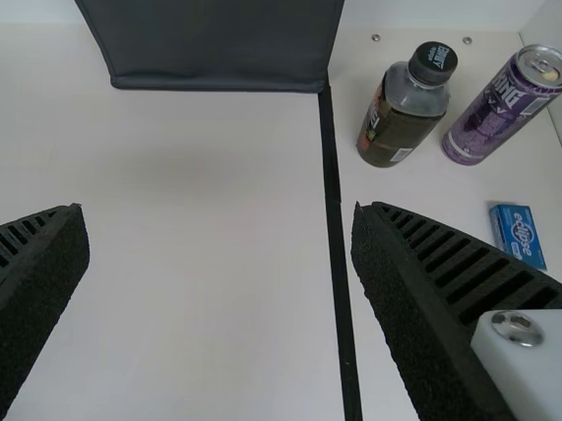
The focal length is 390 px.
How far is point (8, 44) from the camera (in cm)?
57.1
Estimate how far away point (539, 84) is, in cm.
36.2
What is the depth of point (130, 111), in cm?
52.4
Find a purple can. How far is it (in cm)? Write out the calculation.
Position in the image: (503, 106)
Edge pixels: (487, 85), (523, 125)
Apparent size = sqrt((523 - 487)^2 + (125 - 85)^2) = 54 px
True size ≈ 5.6 cm
Depth = focal length * true size / apparent size = 390 * 5.6 / 54 = 40.4 cm
